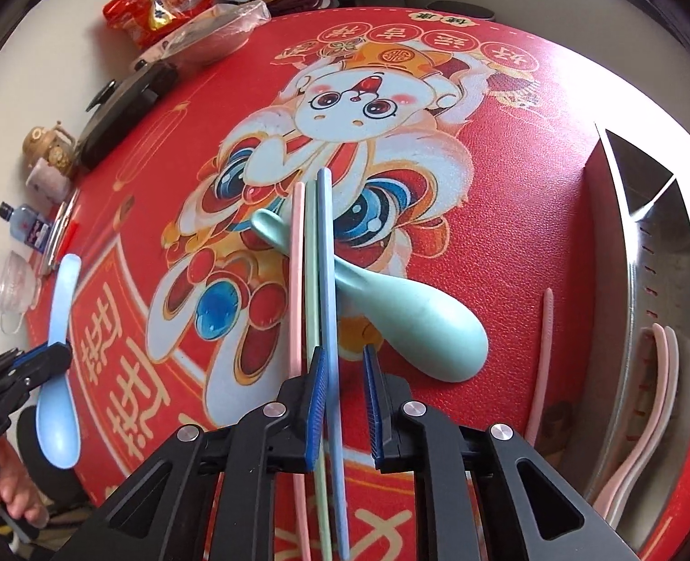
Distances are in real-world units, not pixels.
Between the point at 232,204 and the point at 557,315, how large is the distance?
221 millimetres

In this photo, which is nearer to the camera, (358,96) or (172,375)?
(172,375)

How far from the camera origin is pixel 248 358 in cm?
14.7

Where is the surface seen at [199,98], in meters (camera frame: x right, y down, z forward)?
(-0.196, -0.249, 0.284)

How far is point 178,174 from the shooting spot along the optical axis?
22.5 cm

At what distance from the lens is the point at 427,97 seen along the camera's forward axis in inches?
7.42

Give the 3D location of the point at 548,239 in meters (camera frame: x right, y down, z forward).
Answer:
(0.119, -0.025, 0.131)

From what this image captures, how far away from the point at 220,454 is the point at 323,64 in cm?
33.7

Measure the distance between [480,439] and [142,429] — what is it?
8.51 inches

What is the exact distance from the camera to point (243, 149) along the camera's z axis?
0.210 meters

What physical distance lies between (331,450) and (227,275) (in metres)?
0.120

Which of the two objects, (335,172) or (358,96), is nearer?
(335,172)

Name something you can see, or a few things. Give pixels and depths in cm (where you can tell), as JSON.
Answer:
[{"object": "mint green spoon", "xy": [417, 324], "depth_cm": 11.6}, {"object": "green chopstick", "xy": [311, 270], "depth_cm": 14.1}, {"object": "blue spoon", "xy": [58, 427]}, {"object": "single pink chopstick", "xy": [545, 351], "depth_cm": 11.0}, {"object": "steel tray", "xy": [667, 260]}, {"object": "blue chopstick", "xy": [328, 306], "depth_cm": 13.2}]

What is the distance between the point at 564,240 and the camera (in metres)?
0.129

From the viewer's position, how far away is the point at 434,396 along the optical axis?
4.74 inches

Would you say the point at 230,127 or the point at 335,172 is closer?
the point at 335,172

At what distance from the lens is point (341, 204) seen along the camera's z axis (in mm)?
167

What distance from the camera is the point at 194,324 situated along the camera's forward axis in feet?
0.534
